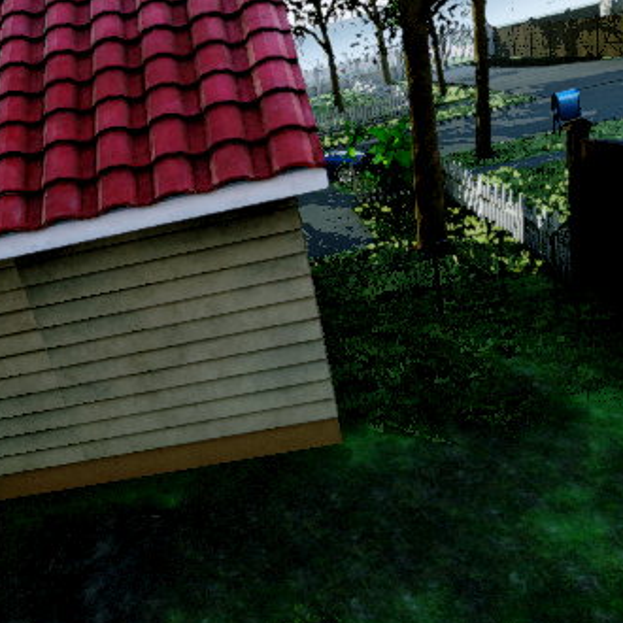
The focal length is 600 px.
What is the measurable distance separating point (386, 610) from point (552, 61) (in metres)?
41.3

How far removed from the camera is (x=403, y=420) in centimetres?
745

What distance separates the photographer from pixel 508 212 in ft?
38.1

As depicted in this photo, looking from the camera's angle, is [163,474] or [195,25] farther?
[163,474]

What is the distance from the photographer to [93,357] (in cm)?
645

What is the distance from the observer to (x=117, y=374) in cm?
656

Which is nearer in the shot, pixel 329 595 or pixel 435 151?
pixel 329 595

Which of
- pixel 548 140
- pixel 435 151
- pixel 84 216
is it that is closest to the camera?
pixel 84 216

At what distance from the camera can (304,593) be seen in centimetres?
539

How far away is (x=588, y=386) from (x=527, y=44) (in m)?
44.3

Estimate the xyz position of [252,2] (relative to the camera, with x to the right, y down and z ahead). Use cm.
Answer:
(-64, -326, 613)

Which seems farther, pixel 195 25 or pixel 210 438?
pixel 210 438

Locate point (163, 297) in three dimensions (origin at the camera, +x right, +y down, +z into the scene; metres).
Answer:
(-1.60, -0.16, 6.26)

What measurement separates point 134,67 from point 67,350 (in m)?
3.15

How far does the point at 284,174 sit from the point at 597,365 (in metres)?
4.57

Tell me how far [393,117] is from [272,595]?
28.7 m

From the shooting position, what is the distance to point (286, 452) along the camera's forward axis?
7.19 meters

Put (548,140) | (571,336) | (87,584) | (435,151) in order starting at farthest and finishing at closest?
1. (548,140)
2. (435,151)
3. (571,336)
4. (87,584)

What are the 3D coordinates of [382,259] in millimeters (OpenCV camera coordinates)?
(1264, -1030, 11812)

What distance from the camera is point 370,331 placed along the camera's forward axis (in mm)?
9467

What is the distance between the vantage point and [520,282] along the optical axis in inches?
404

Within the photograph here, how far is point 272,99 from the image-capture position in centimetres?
561

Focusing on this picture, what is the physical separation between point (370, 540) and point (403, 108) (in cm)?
2914
